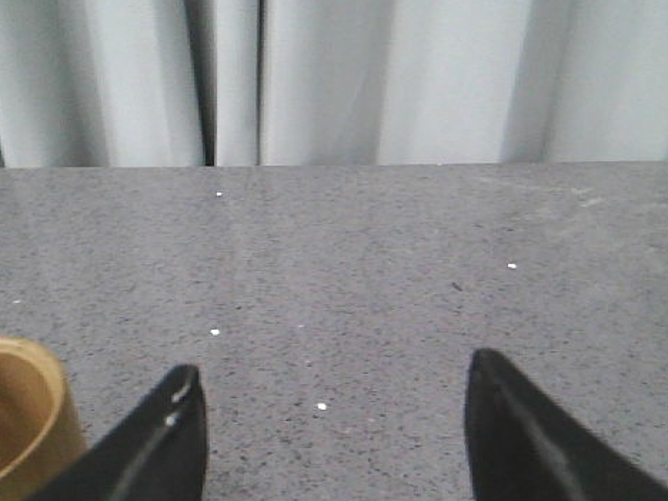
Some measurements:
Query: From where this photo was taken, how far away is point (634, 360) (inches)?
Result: 18.4in, roughly.
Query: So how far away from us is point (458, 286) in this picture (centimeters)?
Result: The depth is 52.6cm.
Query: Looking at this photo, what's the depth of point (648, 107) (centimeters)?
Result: Point (648, 107) sits about 66.7cm away.
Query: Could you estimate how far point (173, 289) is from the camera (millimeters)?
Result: The camera is 522mm from point (173, 289).
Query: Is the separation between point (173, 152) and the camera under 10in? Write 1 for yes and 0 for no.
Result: 0
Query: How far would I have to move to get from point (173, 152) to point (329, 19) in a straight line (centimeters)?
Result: approx 19.1cm
